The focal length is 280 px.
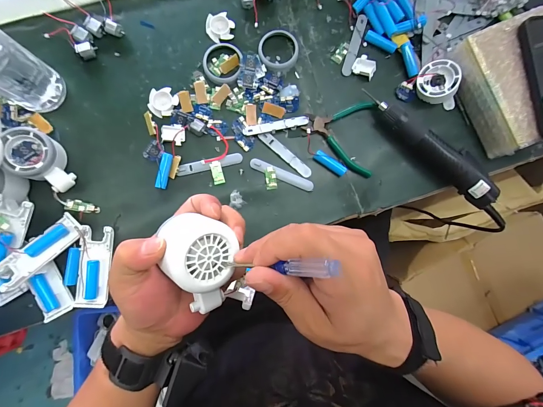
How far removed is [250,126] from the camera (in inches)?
15.95

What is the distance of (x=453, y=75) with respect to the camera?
0.39 metres

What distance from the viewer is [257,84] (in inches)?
16.09

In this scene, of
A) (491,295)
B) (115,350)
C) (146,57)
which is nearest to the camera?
(115,350)

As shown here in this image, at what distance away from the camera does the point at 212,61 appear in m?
0.41

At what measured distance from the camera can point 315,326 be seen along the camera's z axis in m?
0.19

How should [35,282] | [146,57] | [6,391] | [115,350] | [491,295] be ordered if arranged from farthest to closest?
1. [6,391]
2. [491,295]
3. [146,57]
4. [35,282]
5. [115,350]

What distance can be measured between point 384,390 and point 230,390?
0.509 ft

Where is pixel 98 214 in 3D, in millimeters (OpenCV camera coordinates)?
(-237, 15, 392)

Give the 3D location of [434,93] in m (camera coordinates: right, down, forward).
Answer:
(0.230, -0.156, 0.401)

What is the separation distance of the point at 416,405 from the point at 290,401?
117 mm

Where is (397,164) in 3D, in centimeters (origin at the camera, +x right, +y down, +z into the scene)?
(18.7, -5.8, 42.2)

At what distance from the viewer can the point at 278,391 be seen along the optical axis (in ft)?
0.92

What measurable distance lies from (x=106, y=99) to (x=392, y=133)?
1.350ft

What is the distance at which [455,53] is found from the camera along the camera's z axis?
400 mm

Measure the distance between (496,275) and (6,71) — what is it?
1179 mm

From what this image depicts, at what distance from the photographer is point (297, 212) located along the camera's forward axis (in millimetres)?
408

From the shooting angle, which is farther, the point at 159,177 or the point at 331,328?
the point at 159,177

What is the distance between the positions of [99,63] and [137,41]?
61 millimetres

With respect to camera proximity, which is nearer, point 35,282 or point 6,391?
point 35,282

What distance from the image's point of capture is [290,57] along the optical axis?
0.42 m

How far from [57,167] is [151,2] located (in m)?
0.27
